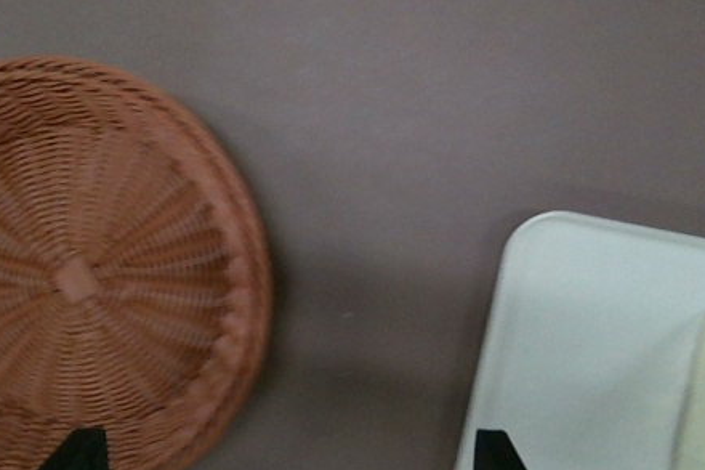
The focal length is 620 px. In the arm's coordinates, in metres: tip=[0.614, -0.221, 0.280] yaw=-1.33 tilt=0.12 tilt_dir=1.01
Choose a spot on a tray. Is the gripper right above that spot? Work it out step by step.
Tray: at (579, 324)
Spot straight below the gripper: (356, 280)
Offset right in the image ≈ 0.153 m
Offset up in the image ≈ -0.029 m
Image right, in the arm's axes = (cos(yaw), sin(yaw)) = (cos(-1.33), sin(-1.33)) = (0.238, -0.971)
Image up, in the arm's axes = (-sin(yaw), cos(yaw)) = (0.971, 0.238)
Move = offset right × image right + offset up × image up = 0.153 × (0.238, -0.971) + (-0.029) × (0.971, 0.238) = (0.008, -0.155) m
New position = tip + move = (0.614, -0.221) + (0.008, -0.155) = (0.622, -0.376) m
Length of the move = √(0.008² + (-0.155)²) = 0.155 m
Lined up (within 0.02 m)? 0.155 ≥ 0.02, so no
